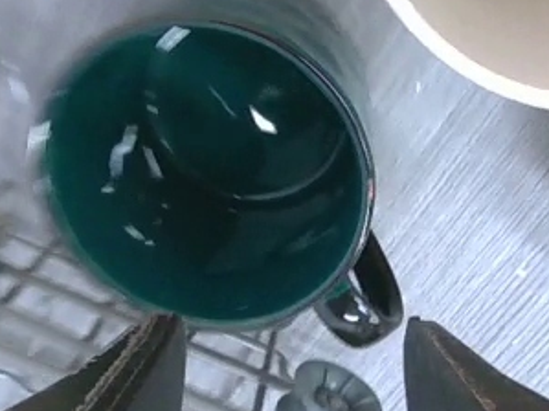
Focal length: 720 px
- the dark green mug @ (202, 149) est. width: 8.6 centimeters
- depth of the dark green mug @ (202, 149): 26.5 centimeters
